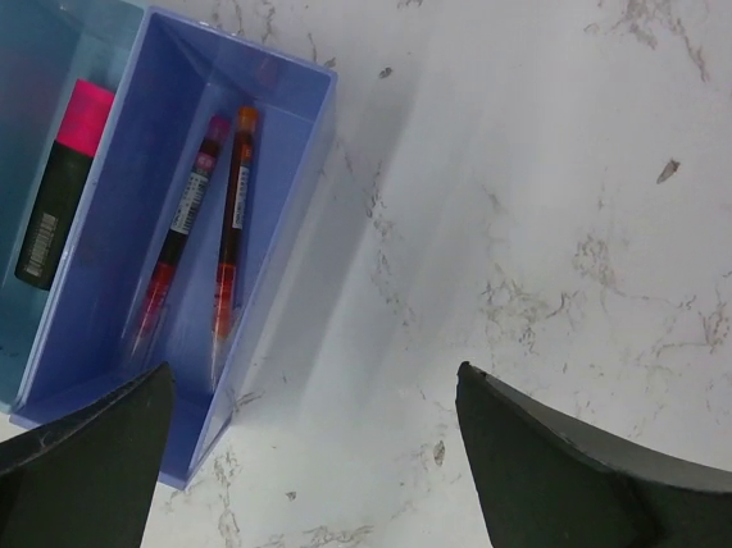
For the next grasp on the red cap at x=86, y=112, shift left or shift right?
Left
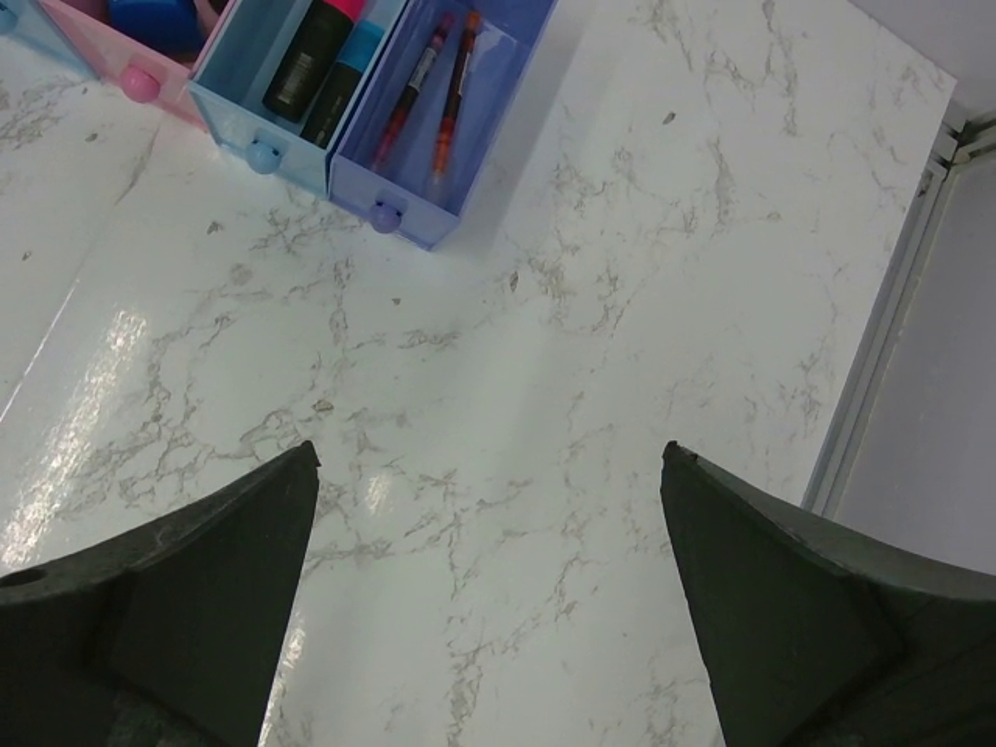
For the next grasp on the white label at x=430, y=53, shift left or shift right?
Left
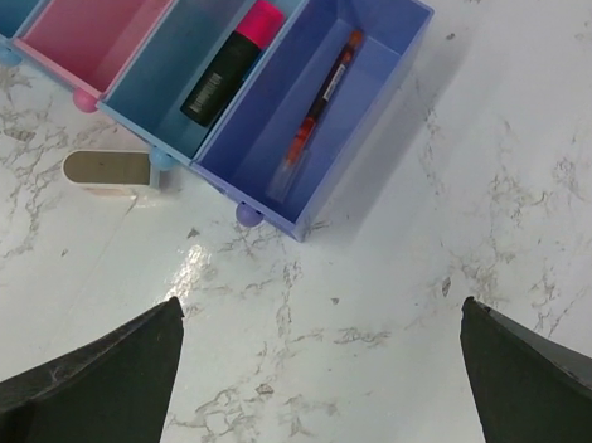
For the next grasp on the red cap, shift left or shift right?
Left
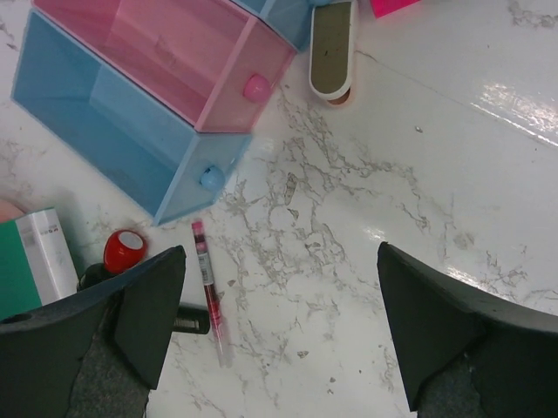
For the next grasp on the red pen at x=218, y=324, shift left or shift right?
Left
